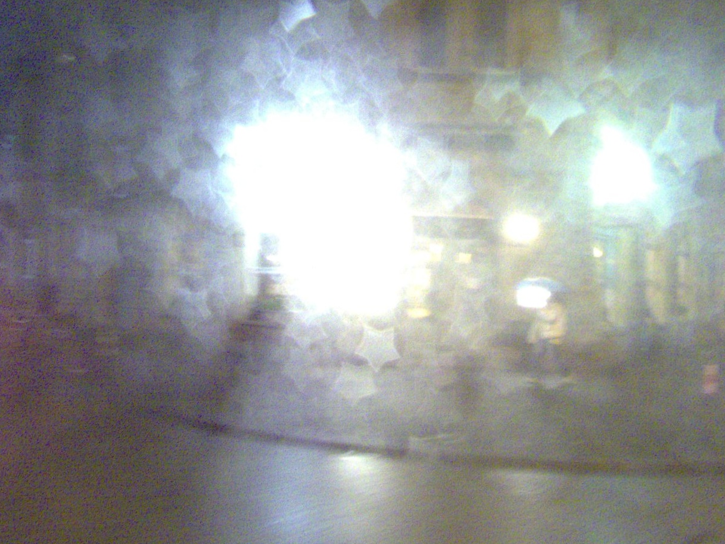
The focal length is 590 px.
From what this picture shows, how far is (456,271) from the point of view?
40.6ft

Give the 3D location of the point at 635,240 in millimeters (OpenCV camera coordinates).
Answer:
(6294, -697, 14522)

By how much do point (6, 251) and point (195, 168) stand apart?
14022mm

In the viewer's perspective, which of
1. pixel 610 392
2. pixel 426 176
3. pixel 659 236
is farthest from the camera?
pixel 659 236

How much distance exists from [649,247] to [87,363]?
13175mm

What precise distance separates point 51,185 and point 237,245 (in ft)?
36.6

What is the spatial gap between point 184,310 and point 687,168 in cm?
1451

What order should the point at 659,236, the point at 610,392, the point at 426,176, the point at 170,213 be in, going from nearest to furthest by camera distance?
1. the point at 610,392
2. the point at 426,176
3. the point at 170,213
4. the point at 659,236

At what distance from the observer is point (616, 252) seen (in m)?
14.5

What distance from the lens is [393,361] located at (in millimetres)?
11731

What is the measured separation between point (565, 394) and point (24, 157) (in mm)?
20592

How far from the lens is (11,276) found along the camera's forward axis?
2306 centimetres

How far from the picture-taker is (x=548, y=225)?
12038 mm

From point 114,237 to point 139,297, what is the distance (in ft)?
8.74

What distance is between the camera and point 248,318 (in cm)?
1339

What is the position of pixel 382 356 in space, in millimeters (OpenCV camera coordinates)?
(382, 1600, 11745)

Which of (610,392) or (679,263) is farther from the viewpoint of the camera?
(679,263)

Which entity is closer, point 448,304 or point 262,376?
point 262,376

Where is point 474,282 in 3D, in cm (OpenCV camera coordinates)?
(227, 22, 1247)

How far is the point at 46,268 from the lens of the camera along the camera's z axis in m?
20.8

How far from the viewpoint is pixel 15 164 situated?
68.7 ft

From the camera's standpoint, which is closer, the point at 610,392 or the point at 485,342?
the point at 610,392

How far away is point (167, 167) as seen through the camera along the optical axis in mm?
15681
